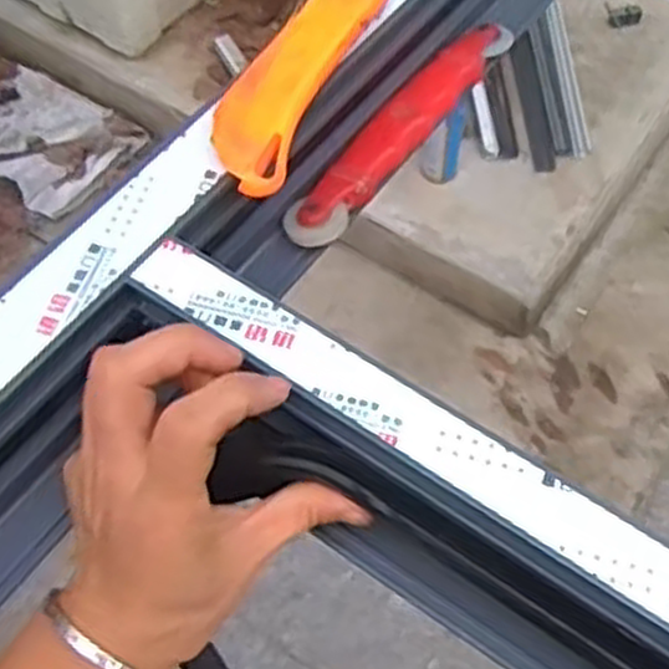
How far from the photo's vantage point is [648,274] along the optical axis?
1755 millimetres

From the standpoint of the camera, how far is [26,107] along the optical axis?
191.8 cm

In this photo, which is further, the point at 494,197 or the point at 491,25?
the point at 494,197

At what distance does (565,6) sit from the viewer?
193.3 centimetres

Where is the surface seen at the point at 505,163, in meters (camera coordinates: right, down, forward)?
(0.314, -0.313, 1.709)

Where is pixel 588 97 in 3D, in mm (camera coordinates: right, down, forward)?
(492, -458, 1792)

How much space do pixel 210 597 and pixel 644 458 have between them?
4.267 ft

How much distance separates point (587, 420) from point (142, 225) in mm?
1288

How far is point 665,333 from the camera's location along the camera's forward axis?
1680mm

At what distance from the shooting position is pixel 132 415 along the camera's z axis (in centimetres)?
34.7

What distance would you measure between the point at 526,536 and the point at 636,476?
1.279 metres

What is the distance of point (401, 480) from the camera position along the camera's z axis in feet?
1.166

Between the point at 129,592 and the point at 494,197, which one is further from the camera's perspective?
the point at 494,197

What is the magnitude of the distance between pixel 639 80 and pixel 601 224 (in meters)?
0.303

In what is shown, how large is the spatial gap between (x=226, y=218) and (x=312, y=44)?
90mm

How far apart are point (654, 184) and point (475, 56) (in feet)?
4.764

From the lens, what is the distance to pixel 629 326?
5.529 feet

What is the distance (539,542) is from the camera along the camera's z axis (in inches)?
13.07

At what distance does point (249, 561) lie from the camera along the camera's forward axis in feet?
1.229

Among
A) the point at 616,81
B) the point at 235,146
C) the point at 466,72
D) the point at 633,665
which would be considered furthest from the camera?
the point at 616,81

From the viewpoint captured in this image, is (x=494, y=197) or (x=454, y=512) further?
(x=494, y=197)

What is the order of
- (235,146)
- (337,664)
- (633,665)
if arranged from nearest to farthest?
(633,665), (235,146), (337,664)

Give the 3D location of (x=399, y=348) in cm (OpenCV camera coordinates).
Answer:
(11.9, 2.6, 169.9)
